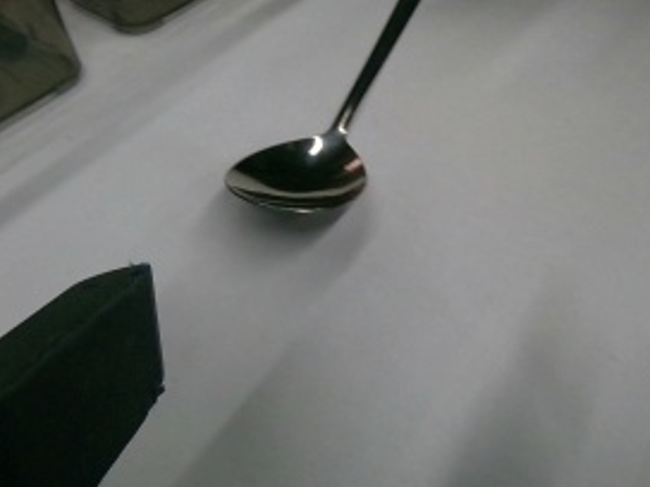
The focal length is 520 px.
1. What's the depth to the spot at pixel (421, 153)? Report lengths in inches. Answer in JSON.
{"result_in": 7}
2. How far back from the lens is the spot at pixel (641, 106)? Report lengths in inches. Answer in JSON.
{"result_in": 7}
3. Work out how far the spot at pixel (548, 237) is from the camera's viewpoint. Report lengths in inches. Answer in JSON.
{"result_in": 6}
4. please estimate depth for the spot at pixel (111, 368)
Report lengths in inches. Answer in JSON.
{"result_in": 3}
